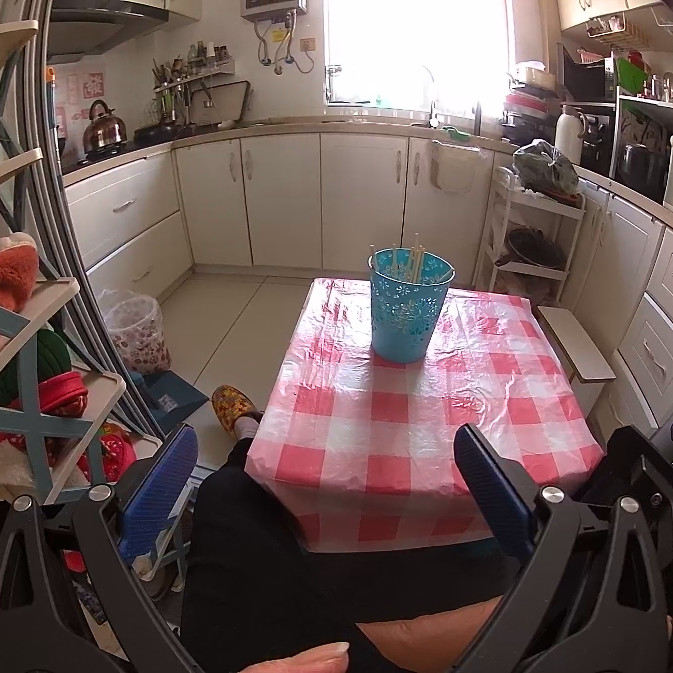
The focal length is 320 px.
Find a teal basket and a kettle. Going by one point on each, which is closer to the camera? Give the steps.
Teal basket: at (405, 309), depth ≈ 45.8 cm
Kettle: at (106, 129), depth ≈ 99.8 cm
Comparison: 45.8 < 99.8
Closer to the camera: teal basket
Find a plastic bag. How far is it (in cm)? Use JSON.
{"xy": [132, 316], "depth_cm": 100.2}
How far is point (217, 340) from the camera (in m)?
1.274
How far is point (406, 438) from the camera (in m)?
0.409
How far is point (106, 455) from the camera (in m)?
0.398
